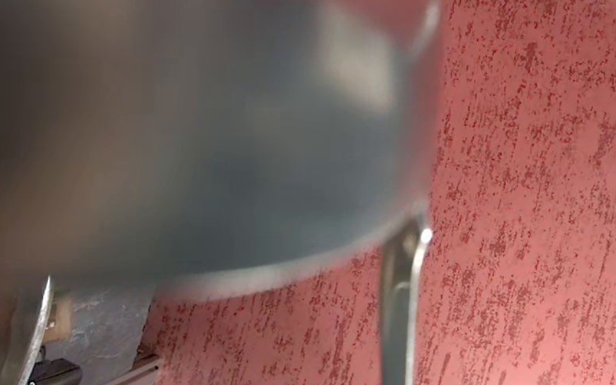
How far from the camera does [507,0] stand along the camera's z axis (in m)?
0.788

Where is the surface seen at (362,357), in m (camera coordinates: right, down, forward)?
(0.090, 0.240, 0.813)

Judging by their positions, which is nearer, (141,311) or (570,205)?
(570,205)

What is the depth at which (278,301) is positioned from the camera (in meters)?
0.852

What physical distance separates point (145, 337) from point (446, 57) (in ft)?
2.078

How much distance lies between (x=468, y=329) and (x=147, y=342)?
510mm

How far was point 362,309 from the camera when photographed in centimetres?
81.8

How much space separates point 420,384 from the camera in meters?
0.788

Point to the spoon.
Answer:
(398, 383)

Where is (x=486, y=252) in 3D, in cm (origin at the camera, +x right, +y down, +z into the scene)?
(27.5, 8.6, 77.2)

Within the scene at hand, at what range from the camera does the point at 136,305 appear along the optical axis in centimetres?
77.6

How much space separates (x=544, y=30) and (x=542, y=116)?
127 mm

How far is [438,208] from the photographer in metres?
0.795

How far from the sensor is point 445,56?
0.808m

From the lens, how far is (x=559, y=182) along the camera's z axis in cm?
74.9

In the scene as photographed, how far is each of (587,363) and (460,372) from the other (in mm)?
189
